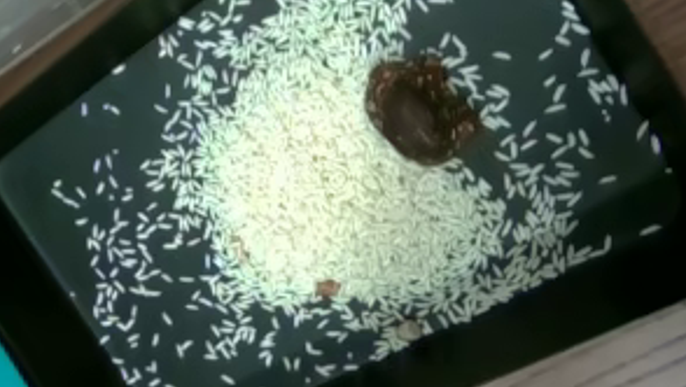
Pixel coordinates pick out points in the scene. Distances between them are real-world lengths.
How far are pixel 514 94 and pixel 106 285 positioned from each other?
0.641 feet

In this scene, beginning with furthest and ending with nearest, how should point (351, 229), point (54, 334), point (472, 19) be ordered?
1. point (54, 334)
2. point (351, 229)
3. point (472, 19)

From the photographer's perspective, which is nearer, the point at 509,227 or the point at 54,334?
the point at 509,227

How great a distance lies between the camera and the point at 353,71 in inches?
11.74

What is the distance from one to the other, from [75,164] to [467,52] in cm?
17.3

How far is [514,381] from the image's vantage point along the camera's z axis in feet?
1.07

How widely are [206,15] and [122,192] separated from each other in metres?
0.09

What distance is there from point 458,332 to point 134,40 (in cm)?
17.7

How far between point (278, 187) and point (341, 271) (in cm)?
4.4

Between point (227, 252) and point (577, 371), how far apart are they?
0.486 ft

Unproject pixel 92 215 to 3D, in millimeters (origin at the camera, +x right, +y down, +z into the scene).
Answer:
(-115, 10, 335)

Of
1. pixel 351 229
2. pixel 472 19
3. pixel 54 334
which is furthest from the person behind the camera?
pixel 54 334

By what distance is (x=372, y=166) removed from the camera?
0.30 m

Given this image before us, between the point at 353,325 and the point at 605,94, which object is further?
the point at 353,325

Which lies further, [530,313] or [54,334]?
[54,334]

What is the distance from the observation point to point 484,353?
0.30 meters

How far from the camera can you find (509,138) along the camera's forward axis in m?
0.30

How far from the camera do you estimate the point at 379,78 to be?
287 mm

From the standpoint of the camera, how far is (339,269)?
0.32 m

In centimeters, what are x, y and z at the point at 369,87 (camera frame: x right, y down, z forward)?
(0.9, -4.0, 29.3)

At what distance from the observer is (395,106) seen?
27.6 cm

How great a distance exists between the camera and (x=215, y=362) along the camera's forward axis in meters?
0.34

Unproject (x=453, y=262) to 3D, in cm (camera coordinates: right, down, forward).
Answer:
(4.2, 2.7, 31.3)
